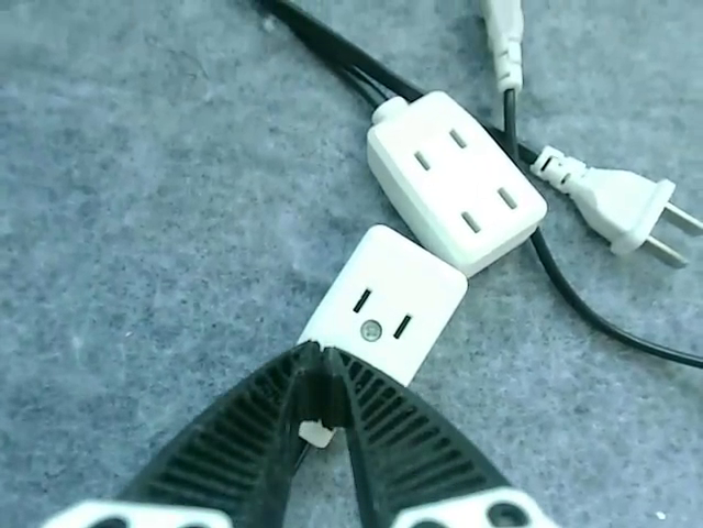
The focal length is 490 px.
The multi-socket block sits 13 centimetres from the camera.
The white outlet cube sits 11 centimetres from the camera.
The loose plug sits 14 centimetres from the camera.
